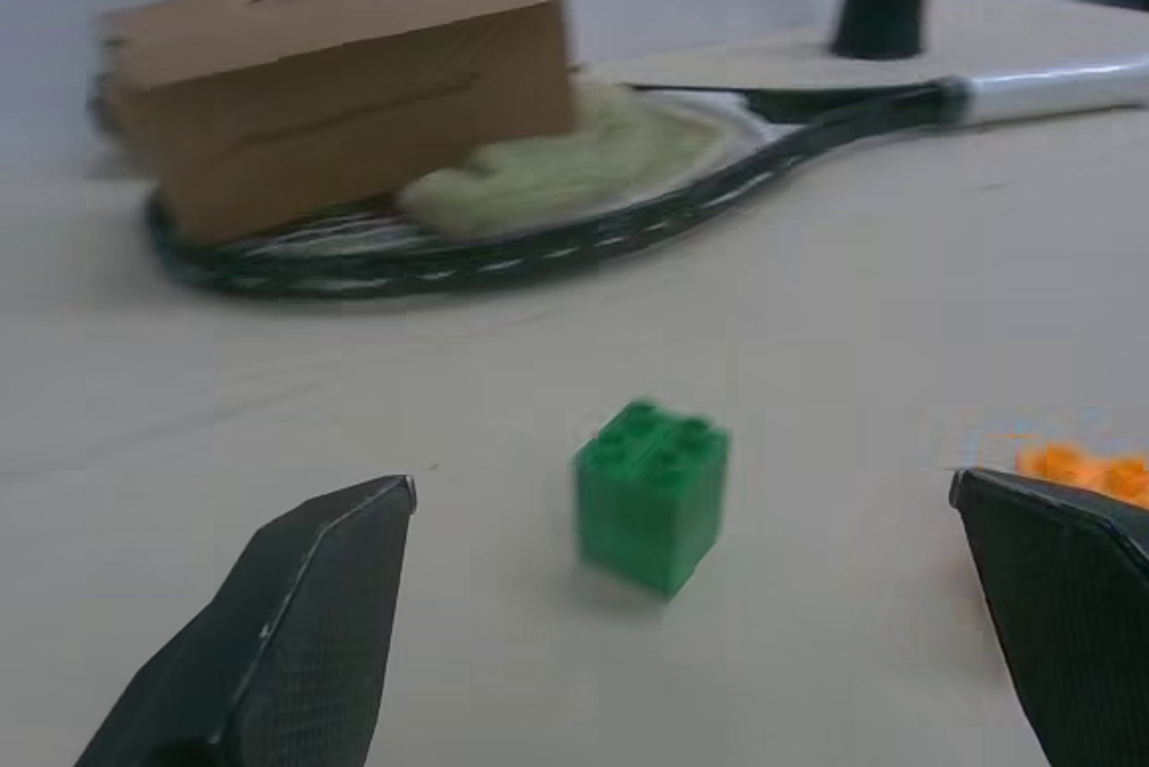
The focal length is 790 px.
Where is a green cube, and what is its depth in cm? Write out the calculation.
Pixel: (651, 495)
Edge pixels: (612, 575), (682, 415)
Span in the image = √((682 − 612)² + (575 − 415)²) = 175 px
Actual span ≈ 4.6 cm
Distance = focal length × actual span / span in the image = 790 × 4.6 / 175 = 20.8 cm
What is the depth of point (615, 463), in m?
0.196
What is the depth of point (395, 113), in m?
0.375
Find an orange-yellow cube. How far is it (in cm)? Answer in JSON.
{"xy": [1097, 471], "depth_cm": 18.6}
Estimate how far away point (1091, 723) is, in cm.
7.3
